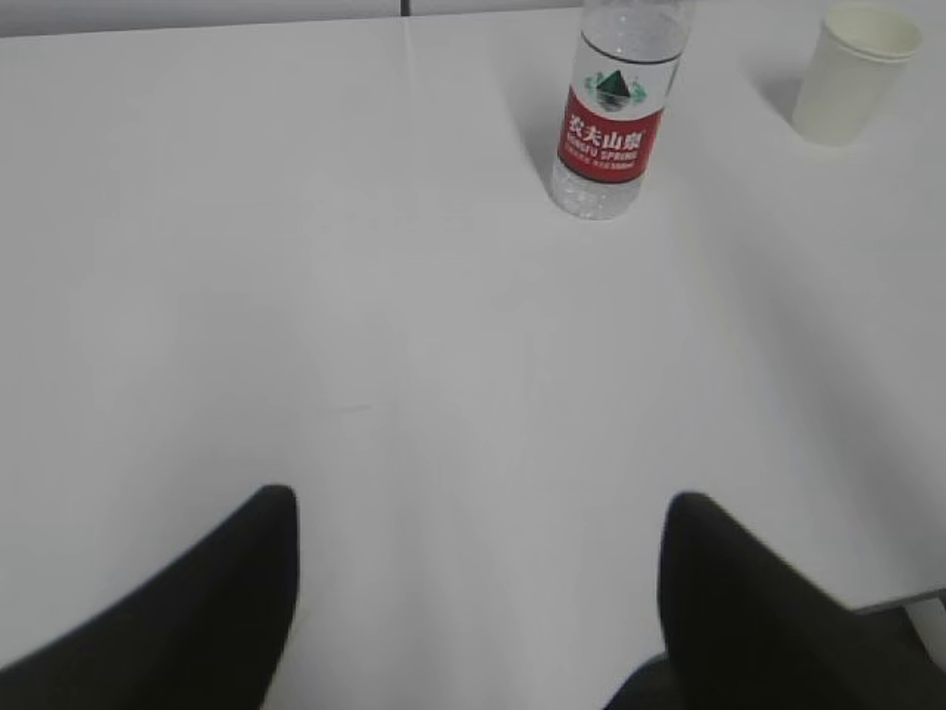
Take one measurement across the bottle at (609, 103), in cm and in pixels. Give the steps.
Real span ≈ 5.6 cm
Edge pixels: (568, 95), (661, 114)
Apparent span = √((661 − 568)² + (114 − 95)²) = 95 px
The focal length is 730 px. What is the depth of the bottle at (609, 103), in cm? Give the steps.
Distance from the camera = focal length × real span ÷ apparent span = 730 × 5.6 ÷ 95 = 43.0 cm
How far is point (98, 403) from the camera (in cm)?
36.2
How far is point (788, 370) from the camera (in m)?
0.405
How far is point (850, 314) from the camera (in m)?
0.436
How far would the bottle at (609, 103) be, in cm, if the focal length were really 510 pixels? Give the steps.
Distance from the camera = focal length × real span ÷ apparent span = 510 × 5.6 ÷ 95 = 30.1 cm
